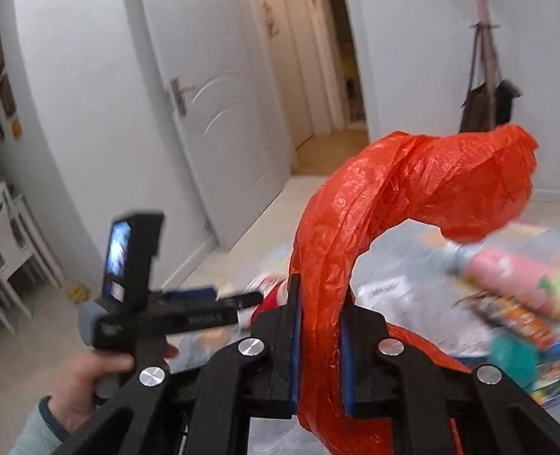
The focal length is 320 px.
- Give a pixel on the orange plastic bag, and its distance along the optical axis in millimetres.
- (404,194), 101 mm
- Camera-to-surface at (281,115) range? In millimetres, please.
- about 2440 mm
